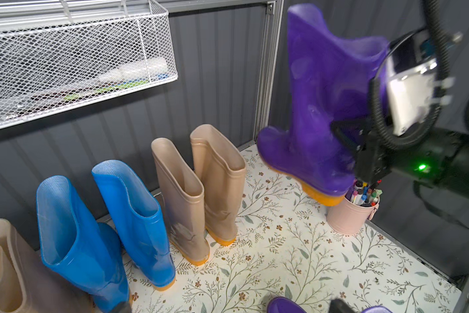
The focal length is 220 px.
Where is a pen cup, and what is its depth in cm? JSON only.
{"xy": [348, 216], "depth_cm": 57.4}
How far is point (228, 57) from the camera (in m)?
0.655
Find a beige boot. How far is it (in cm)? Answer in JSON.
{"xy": [218, 161], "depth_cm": 42.0}
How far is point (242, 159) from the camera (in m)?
0.406
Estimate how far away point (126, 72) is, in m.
0.413
